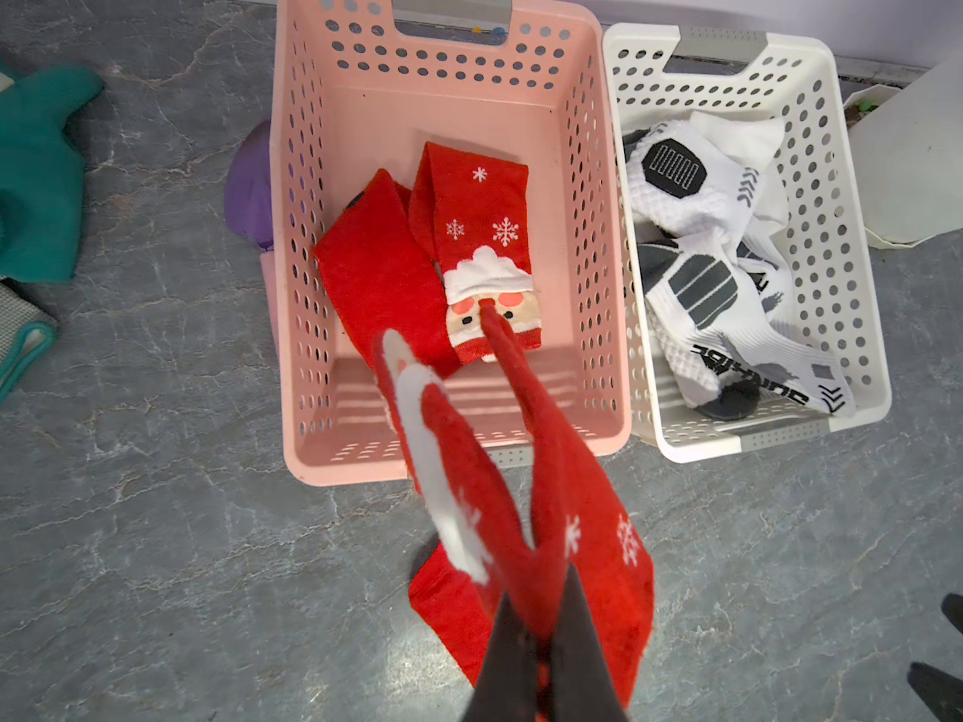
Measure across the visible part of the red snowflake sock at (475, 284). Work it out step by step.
True size ≈ 15.2 cm
Edge pixels: (465, 152), (481, 357)
Apparent size = √((481 − 465)² + (357 − 152)²) = 206 px
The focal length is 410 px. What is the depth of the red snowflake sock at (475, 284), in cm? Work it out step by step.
Depth = focal length × true size / apparent size = 410 × 15.2 / 206 = 30.3 cm
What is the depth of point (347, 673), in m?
0.299
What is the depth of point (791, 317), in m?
0.389
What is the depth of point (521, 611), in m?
0.071
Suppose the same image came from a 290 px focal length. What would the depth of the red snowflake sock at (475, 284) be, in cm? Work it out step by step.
Depth = focal length × true size / apparent size = 290 × 15.2 / 206 = 21.4 cm
